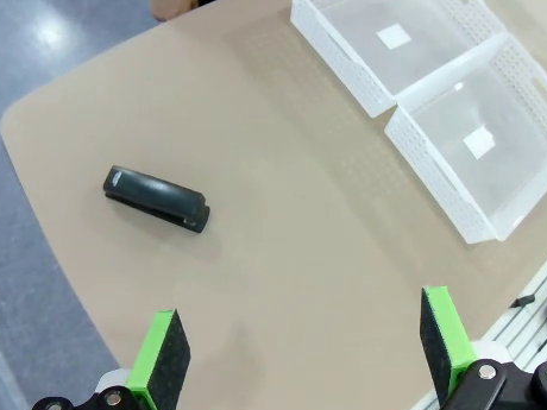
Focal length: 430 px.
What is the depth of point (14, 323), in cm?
119.2
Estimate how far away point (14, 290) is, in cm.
122.8
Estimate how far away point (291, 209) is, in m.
0.51
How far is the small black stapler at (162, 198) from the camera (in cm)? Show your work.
True span ≈ 11.8 cm
Edges: (107, 177), (207, 216)
Apparent span = sqrt((207 - 107)^2 + (216 - 177)^2) = 107 px
Distance = focal length * true span / apparent span = 430 * 11.8 / 107 = 47.4 cm
